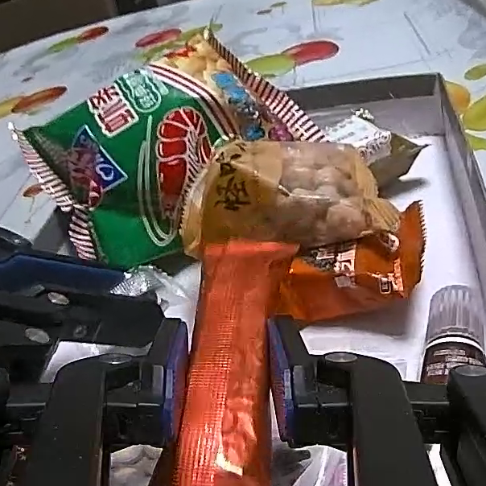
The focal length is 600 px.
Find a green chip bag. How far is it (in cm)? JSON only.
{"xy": [121, 157], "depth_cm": 26.0}
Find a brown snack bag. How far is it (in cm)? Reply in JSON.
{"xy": [367, 273], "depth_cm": 21.1}
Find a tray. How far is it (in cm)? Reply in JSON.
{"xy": [411, 106], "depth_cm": 32.4}
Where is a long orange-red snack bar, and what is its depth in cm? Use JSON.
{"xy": [224, 444], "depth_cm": 11.3}
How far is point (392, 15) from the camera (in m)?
0.539
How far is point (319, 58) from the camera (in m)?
0.486
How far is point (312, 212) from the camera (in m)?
0.224
